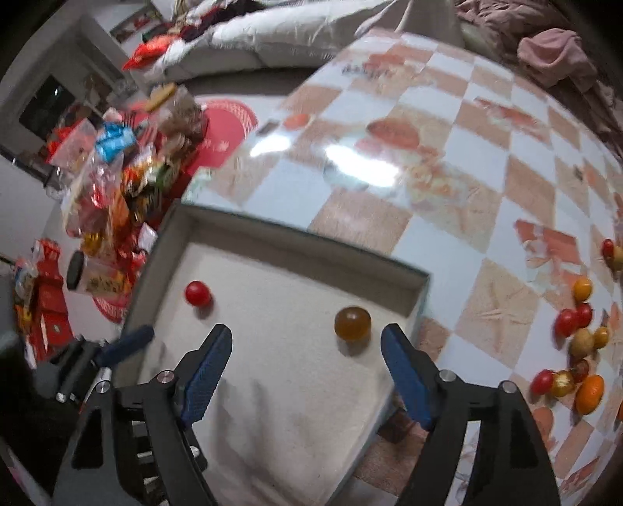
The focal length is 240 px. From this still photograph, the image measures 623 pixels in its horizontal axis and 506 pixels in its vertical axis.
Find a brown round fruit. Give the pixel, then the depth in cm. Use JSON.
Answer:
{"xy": [352, 323], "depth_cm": 13.6}

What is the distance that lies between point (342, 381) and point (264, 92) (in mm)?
1471

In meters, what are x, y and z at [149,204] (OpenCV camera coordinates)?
(-0.350, -0.138, 0.441)

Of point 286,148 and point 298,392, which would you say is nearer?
point 298,392

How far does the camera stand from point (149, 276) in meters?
0.180

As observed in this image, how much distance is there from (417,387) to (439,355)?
0.082 metres

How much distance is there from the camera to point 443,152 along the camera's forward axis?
17.2 centimetres

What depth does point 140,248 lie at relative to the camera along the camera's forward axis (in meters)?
0.428

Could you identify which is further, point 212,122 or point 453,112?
point 212,122

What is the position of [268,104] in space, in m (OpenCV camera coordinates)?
(-0.198, -0.856, 1.059)

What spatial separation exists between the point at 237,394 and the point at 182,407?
10.6cm

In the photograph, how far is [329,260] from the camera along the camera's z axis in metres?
0.165

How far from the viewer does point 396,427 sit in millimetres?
127

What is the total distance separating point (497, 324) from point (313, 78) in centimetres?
33.8

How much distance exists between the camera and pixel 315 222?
0.184 meters

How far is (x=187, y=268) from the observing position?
20.0cm

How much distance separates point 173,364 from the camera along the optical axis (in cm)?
17.4
